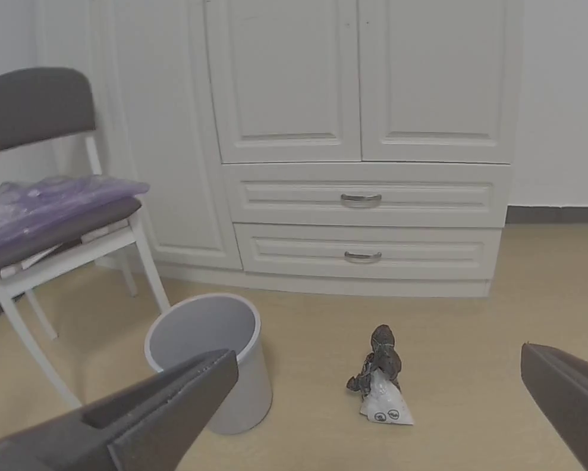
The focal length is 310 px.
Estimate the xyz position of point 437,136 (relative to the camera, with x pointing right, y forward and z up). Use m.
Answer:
(0.345, 0.667, 0.240)

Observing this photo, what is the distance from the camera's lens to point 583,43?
2.433 feet

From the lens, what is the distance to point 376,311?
90.5cm

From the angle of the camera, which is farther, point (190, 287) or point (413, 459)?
point (190, 287)

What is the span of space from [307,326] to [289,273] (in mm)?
183

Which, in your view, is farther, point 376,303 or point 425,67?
point 376,303

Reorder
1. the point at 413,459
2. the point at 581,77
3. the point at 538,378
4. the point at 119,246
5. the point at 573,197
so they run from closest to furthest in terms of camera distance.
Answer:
the point at 538,378
the point at 413,459
the point at 119,246
the point at 581,77
the point at 573,197

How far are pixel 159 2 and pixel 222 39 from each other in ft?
0.78

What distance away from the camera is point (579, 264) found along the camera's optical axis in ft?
2.83

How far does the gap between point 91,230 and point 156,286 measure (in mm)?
232

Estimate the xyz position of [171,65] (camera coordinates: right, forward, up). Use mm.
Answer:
(-363, 785, 455)

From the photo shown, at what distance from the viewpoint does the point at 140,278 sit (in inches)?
48.71

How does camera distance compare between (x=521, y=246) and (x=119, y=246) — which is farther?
(x=521, y=246)

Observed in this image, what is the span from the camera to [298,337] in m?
0.87

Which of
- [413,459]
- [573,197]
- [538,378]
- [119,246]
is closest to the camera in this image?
[538,378]

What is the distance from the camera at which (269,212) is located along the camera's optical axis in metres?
0.91

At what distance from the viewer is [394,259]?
0.87 metres

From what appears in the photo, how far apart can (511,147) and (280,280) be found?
797 millimetres

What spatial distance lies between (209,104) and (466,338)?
0.95 metres

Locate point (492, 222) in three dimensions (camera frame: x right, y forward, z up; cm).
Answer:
(52.9, 71.5, 2.4)

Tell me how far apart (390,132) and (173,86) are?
0.62 metres

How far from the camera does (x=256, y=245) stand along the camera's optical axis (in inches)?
38.77

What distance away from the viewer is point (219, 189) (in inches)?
36.49
